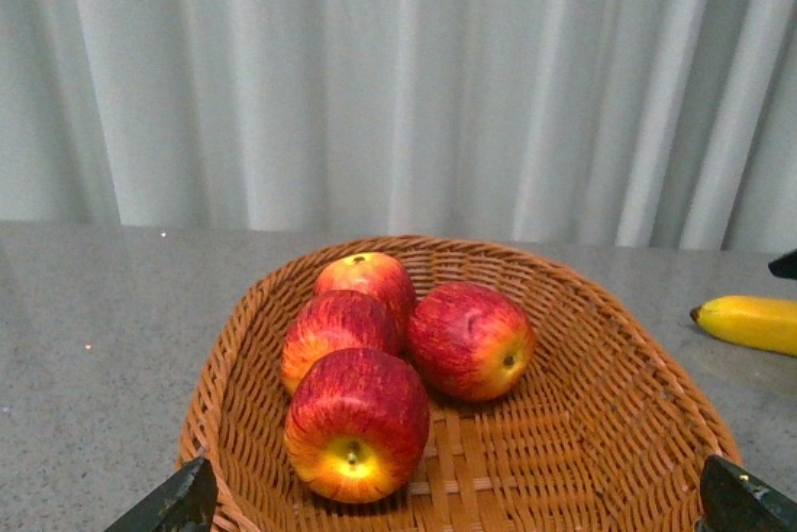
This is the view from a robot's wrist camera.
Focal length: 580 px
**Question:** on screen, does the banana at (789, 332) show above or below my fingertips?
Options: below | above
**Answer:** above

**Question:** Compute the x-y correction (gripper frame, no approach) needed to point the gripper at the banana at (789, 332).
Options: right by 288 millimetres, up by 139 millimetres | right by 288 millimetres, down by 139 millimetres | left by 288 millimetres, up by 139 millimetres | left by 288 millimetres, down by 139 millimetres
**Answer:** right by 288 millimetres, down by 139 millimetres

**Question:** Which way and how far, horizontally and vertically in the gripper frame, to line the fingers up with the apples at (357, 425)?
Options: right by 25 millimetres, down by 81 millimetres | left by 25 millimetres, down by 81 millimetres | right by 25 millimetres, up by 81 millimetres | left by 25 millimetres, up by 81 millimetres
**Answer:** left by 25 millimetres, down by 81 millimetres

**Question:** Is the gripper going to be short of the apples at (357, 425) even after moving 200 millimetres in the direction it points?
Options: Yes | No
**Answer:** No

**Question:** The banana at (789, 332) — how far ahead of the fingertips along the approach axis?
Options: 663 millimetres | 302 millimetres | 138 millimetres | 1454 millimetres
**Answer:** 302 millimetres

